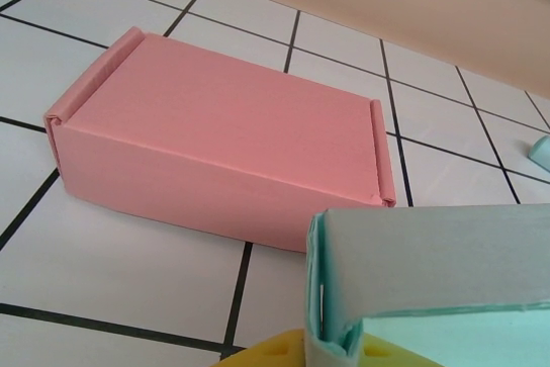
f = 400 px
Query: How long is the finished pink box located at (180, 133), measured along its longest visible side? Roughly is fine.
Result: About 15 cm, I think.
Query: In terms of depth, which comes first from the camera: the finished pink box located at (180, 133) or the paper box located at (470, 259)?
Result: The paper box, I think.
